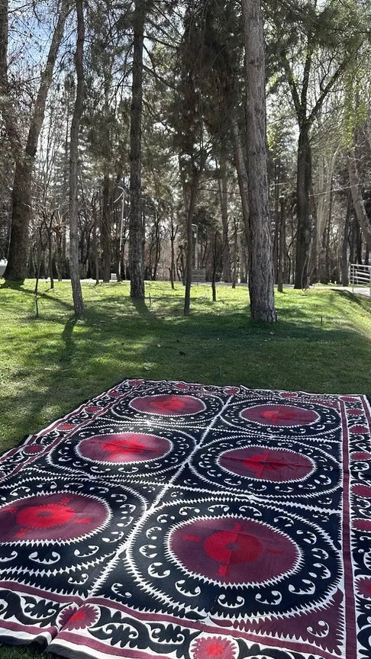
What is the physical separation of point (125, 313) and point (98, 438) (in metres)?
6.96

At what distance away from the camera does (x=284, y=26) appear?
32.8 ft

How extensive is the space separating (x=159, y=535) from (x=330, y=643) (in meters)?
0.95

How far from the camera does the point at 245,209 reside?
44.3 ft

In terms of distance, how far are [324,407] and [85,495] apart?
8.22 ft

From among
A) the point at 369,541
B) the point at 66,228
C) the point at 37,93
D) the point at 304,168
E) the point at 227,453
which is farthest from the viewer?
the point at 66,228

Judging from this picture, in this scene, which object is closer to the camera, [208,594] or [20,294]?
[208,594]

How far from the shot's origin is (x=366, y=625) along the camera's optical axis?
2004 mm

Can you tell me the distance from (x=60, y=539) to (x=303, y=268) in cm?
1687

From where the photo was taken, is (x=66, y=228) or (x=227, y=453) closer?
(x=227, y=453)

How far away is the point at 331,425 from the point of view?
13.9 ft

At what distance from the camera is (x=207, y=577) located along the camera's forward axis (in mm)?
2265

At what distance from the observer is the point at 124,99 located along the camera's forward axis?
13.1 m

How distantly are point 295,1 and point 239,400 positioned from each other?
8307mm

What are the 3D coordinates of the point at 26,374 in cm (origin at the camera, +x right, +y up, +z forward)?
(-170, -48, 562)

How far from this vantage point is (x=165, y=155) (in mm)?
13883

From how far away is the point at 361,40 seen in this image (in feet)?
31.6

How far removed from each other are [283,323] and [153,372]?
13.4 feet

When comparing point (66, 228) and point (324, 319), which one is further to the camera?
point (66, 228)

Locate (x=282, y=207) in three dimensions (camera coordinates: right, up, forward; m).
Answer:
(2.79, 3.53, 15.10)

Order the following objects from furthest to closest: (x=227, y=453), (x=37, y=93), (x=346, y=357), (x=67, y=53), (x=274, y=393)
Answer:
(x=37, y=93) → (x=67, y=53) → (x=346, y=357) → (x=274, y=393) → (x=227, y=453)

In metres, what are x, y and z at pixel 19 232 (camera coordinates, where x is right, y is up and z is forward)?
(-4.73, 2.77, 14.97)

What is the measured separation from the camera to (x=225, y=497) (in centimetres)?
299
